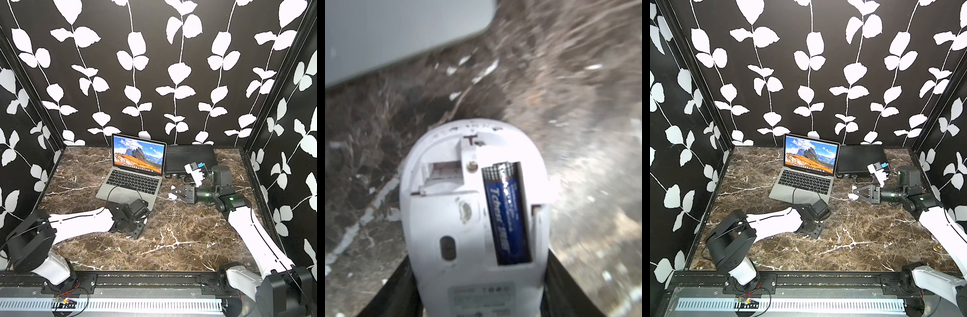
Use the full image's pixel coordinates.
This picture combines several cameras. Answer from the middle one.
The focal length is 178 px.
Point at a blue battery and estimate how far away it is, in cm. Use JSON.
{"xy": [505, 217], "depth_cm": 6.7}
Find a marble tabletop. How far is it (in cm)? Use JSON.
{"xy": [616, 137], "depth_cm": 10.5}
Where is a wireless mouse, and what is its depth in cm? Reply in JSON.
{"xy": [467, 219], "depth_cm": 6.7}
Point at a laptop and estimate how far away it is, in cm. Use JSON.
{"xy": [341, 41], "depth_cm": 9.7}
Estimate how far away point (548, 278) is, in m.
0.074
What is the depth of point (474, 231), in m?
0.067
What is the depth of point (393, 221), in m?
0.116
